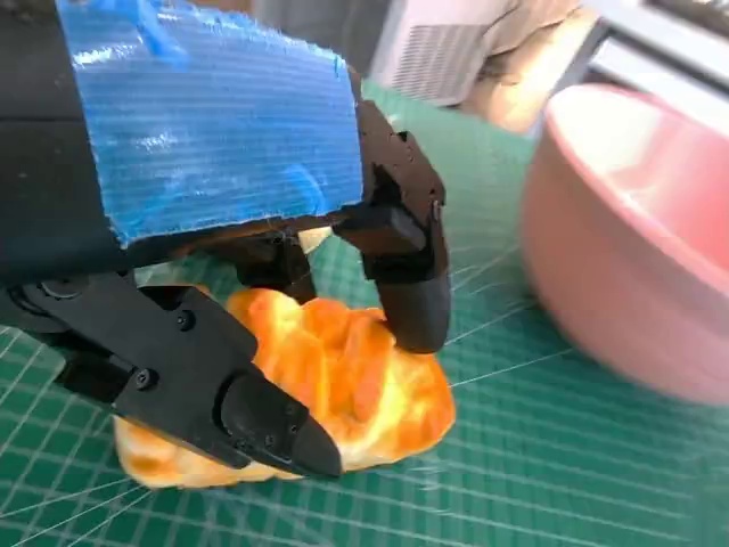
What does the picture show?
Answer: A black robotic hand with blue tape on it is over a bread-like item on a green gridded mat, next to a pink container.
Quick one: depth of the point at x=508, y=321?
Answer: 24.4 centimetres
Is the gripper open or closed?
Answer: Partly open, around an object
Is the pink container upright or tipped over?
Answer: Upright
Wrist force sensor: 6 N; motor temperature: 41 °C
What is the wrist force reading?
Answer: The wrist force sensor reads 6 N.
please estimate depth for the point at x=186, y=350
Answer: 8.2 centimetres
